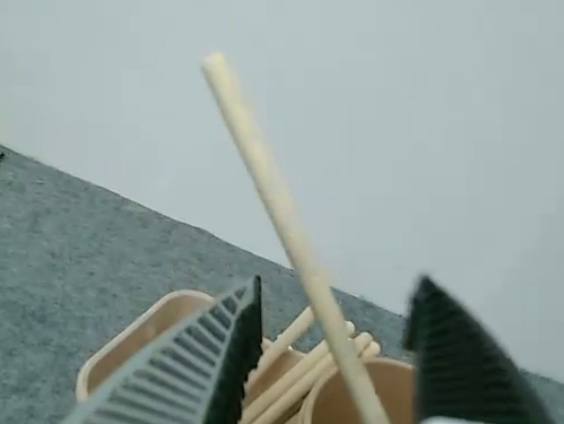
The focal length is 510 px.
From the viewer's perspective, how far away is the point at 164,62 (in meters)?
0.46

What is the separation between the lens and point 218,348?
3.80 inches

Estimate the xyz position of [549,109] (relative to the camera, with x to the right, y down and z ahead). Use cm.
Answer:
(23.4, -9.0, 44.2)

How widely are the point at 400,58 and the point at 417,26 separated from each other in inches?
1.16

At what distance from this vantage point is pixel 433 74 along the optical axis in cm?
45.0

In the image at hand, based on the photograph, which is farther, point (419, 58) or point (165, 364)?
point (419, 58)

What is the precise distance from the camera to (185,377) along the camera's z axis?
9.0cm

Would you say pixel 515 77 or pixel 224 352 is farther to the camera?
pixel 515 77

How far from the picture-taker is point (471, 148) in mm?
471

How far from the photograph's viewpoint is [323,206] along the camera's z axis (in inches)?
20.65

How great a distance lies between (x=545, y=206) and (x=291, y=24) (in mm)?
290

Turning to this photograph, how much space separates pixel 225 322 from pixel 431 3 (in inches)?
15.91

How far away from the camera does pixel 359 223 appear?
0.52 metres

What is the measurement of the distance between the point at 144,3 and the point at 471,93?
0.30m

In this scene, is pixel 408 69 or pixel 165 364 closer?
pixel 165 364

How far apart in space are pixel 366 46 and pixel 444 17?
2.72 inches

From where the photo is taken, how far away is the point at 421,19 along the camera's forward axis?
43.5 cm

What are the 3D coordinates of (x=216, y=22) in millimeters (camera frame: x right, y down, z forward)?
(-58, -169, 453)

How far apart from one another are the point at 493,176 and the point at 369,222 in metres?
0.13

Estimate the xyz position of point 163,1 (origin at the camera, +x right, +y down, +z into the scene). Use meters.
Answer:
(-0.104, -0.184, 0.446)

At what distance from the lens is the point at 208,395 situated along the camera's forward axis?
0.09 metres
